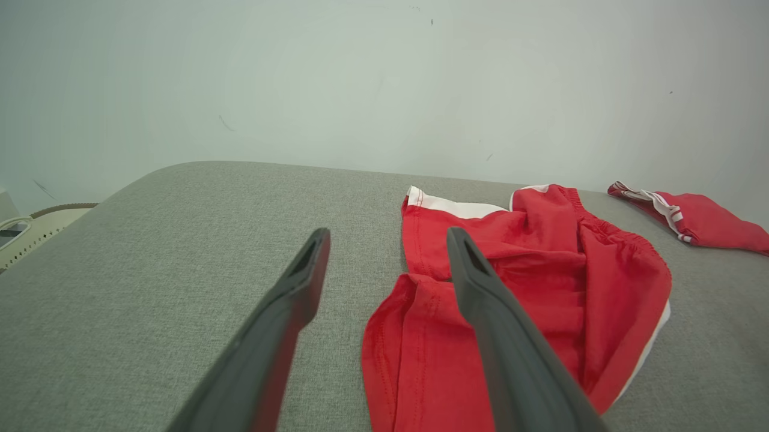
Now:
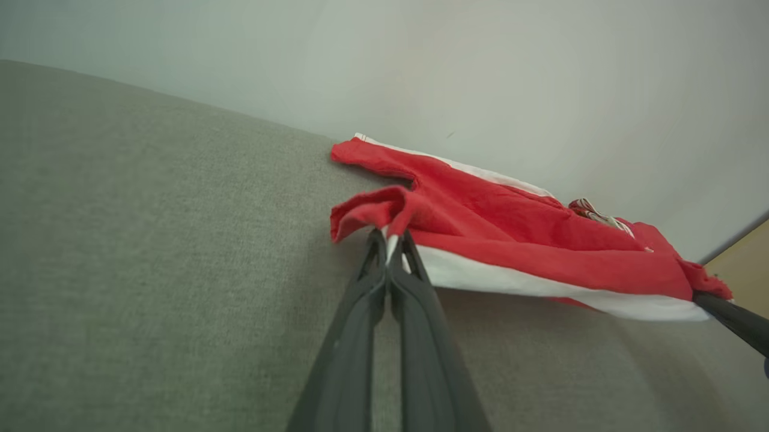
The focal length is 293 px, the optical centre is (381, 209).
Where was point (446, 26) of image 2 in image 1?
[463, 79]
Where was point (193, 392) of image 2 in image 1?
[348, 276]
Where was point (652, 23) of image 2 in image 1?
[641, 24]
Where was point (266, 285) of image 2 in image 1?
[372, 240]
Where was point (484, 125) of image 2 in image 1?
[516, 141]
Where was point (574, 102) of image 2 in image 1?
[592, 105]
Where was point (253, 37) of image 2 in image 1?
[336, 121]
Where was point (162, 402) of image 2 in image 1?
[337, 279]
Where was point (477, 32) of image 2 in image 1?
[489, 76]
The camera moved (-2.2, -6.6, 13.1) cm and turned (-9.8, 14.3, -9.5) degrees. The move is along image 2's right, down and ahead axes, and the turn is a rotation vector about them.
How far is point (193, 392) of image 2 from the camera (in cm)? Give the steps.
Same point in image 1: (348, 276)
Lens distortion: small
Corrected for the turn = (348, 276) rotated by (9.8, -14.3, 9.5) degrees = (265, 215)
Disparity in y = 215 - 392 = -177 px
Pixels from centre = 215 - 209 = 6 px
Depth = (focal length * move down - pixels from centre * move ahead) / disparity = (293 * (-6.6) - 6 * 13.1) / (-177) = (-1933.8 - 78.6) / (-177) = -2012.4 / (-177) = 11.4 cm
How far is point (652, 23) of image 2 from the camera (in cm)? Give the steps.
Same point in image 1: (641, 24)
Lens distortion: too large to triangulate
Depth by eye ~ 43.9 cm
